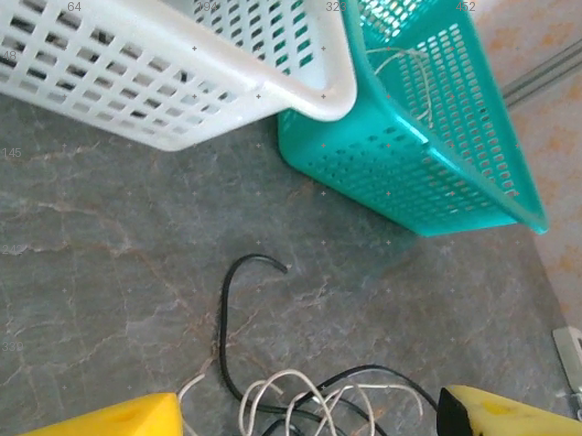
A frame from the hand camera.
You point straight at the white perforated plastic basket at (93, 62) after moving 8.4 cm to the left and 6.5 cm up.
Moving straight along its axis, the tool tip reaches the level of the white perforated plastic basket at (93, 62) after 10.6 cm.
